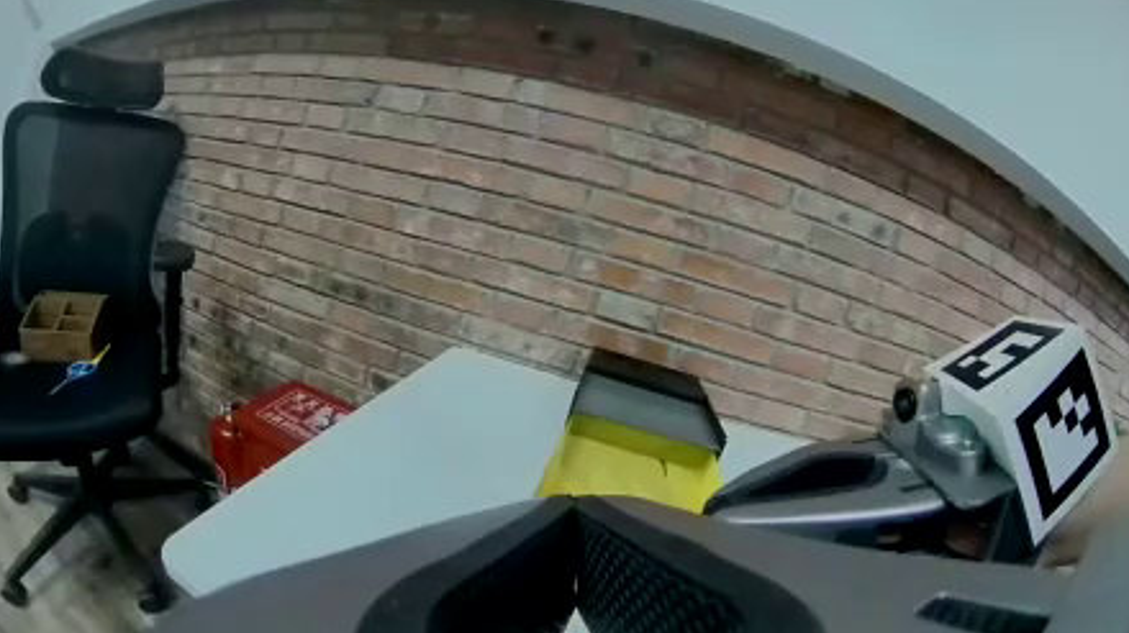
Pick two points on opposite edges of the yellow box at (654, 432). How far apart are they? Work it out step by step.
Physical span ≈ 21.1 cm
Endpoints: (565, 422), (723, 441)
Span in pixels = √((723 − 565)² + (441 − 422)²) = 159 px
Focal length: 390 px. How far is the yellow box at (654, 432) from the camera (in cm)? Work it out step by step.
Distance = focal length × physical span / span in pixels = 390 × 21.1 / 159 = 51.8 cm
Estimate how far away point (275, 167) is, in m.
0.745
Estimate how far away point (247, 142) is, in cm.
74.3
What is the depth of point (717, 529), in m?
0.081
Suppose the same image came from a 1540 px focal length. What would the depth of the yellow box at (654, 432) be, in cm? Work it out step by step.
Distance = focal length × physical span / span in pixels = 1540 × 21.1 / 159 = 204.4 cm
